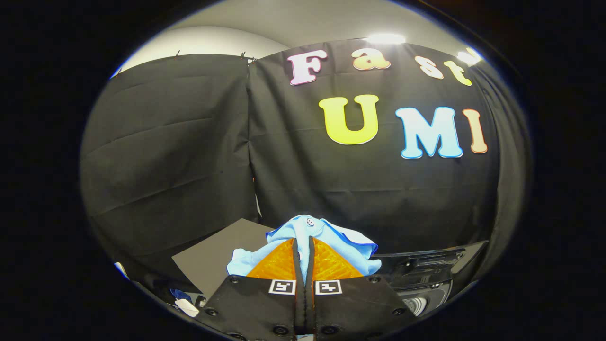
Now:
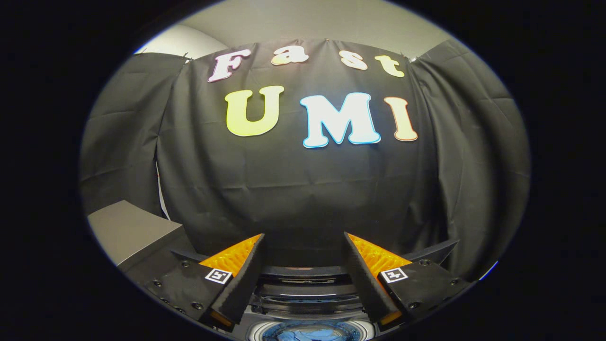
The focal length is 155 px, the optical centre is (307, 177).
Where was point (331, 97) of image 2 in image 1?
[421, 110]
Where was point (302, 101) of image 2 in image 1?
[397, 112]
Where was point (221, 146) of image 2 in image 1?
[322, 153]
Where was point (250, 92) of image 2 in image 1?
[344, 99]
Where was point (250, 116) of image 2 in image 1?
[350, 125]
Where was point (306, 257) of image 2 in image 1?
[388, 250]
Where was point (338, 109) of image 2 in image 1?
[429, 123]
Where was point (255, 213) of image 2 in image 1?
[355, 213]
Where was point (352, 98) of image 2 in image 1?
[440, 112]
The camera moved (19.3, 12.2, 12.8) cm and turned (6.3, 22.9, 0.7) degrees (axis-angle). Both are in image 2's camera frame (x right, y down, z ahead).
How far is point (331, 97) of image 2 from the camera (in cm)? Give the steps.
Match in image 1: (421, 110)
Lens distortion: too large to triangulate
Estimated depth ≈ 67.0 cm
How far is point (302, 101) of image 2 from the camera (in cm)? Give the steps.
Match in image 1: (397, 112)
Lens distortion: too large to triangulate
Estimated depth ≈ 67.6 cm
